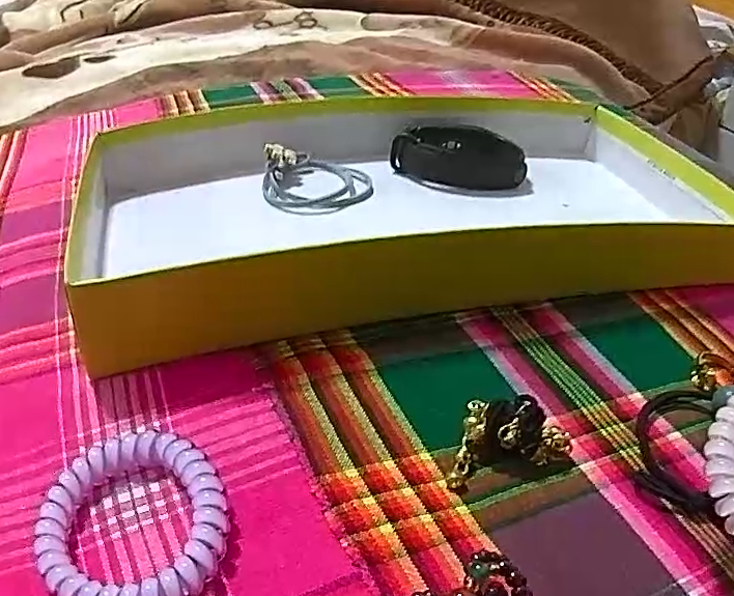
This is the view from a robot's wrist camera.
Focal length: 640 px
The range from the camera to the point at [703, 334] is 9 in.
Comparing how far the point at [516, 362] and the point at [87, 217] are from the camera, the farther is the point at [87, 217].
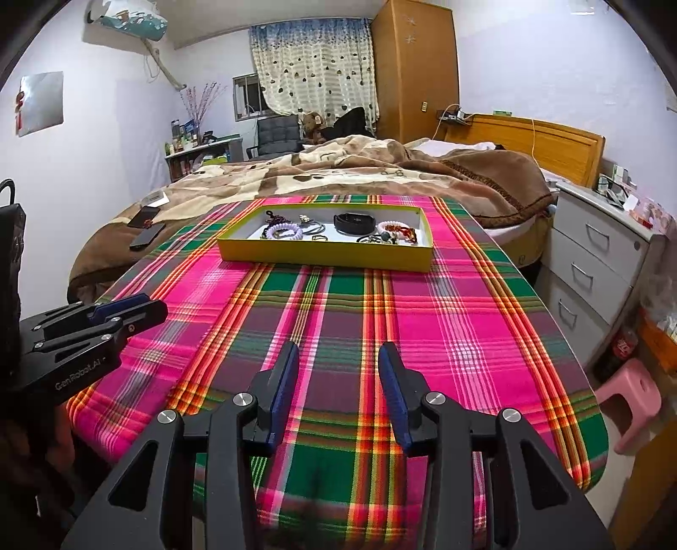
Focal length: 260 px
The range from the camera to the point at [552, 289] is 28 in.
Comparing how far the point at [246, 85] and the point at [308, 267] are from the camera, the farther is the point at [246, 85].
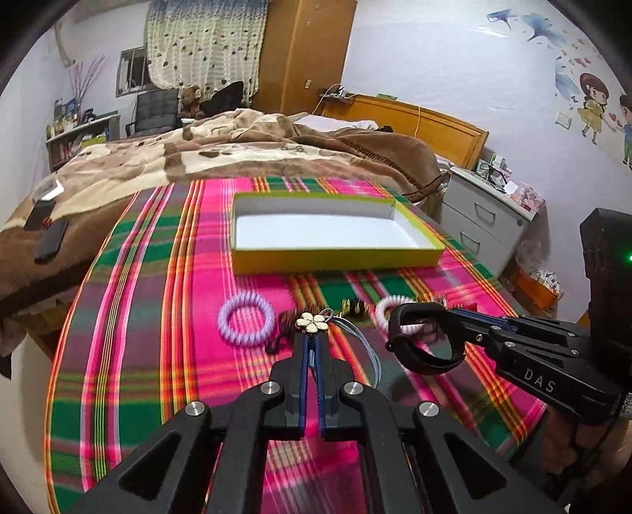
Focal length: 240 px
The range from the camera to the point at [168, 255] is 10 in.
Comparing how far the point at [340, 266] and the point at [363, 430] are from the camera, the farther is the point at [340, 266].
